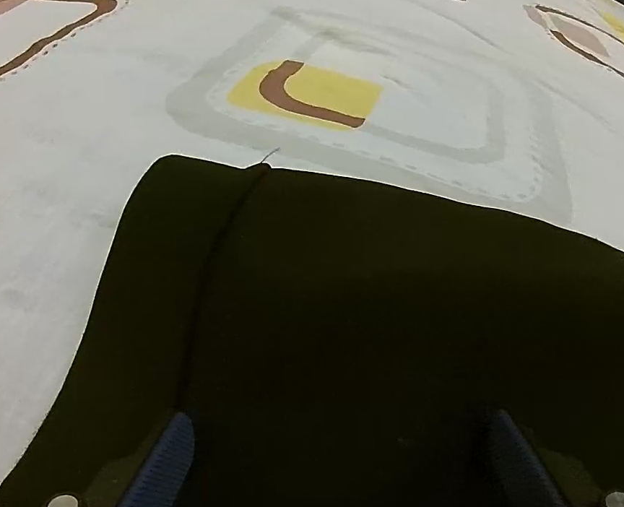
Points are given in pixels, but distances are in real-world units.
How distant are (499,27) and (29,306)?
0.503 m

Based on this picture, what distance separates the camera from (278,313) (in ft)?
0.421

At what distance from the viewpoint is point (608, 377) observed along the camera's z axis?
0.124 m

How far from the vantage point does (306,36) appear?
1.043ft

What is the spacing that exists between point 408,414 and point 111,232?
13.4cm

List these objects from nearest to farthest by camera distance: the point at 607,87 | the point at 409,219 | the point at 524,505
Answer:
the point at 524,505 → the point at 409,219 → the point at 607,87

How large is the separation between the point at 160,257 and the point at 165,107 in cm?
13.1

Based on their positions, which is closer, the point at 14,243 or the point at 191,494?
the point at 191,494

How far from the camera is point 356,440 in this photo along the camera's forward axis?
0.360 feet

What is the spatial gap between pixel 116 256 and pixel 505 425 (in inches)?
5.12

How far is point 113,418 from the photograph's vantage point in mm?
111

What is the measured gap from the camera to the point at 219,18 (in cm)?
33.4

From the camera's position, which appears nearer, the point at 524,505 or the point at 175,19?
the point at 524,505

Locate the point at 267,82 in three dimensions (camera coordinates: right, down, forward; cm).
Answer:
(-2.9, -10.7, 26.3)

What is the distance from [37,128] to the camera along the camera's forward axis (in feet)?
0.706

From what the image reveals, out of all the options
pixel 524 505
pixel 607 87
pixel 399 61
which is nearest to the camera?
pixel 524 505

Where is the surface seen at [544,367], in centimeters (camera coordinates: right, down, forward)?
(7.3, 3.5, 12.3)

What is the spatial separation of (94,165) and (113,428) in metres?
0.136

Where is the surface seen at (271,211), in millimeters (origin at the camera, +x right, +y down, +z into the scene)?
(-14, -15, 151)

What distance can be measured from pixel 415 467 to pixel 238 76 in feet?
0.804

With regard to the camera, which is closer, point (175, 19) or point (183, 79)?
point (183, 79)

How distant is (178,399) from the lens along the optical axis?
11.5 cm

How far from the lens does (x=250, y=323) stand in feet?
0.417
